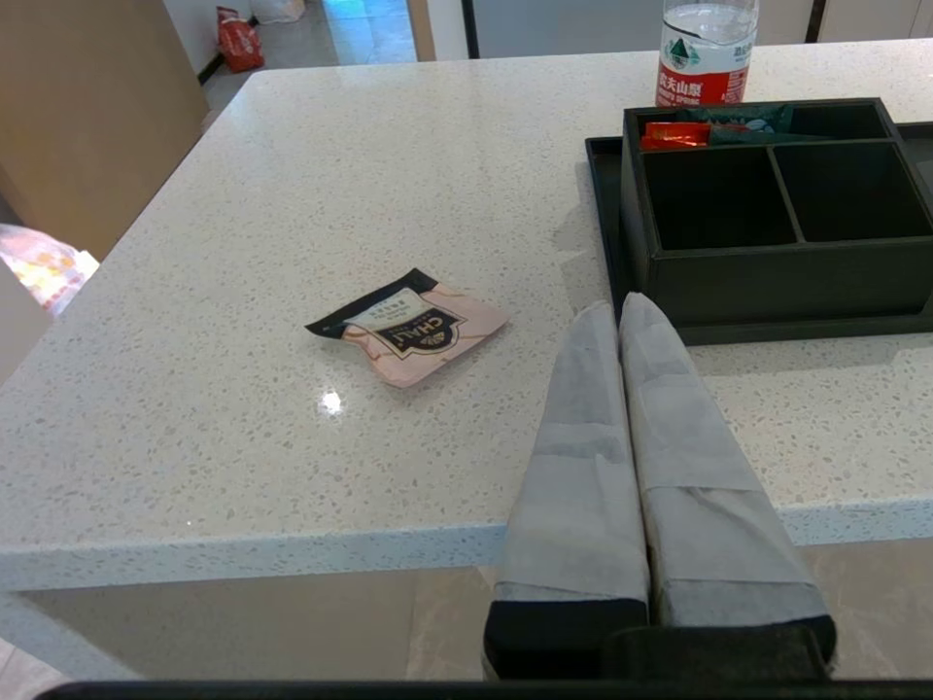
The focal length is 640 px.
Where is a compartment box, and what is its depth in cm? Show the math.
Pixel: (779, 231)
Edge pixels: (781, 144), (789, 318)
Apparent size = √((789 - 781)² + (318 - 144)²) = 174 px
True size ≈ 10.6 cm
Distance = focal length · true size / apparent size = 640 · 10.6 / 174 = 39.0 cm
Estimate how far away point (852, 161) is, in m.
0.385
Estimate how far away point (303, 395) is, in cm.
36.1
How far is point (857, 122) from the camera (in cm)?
40.0
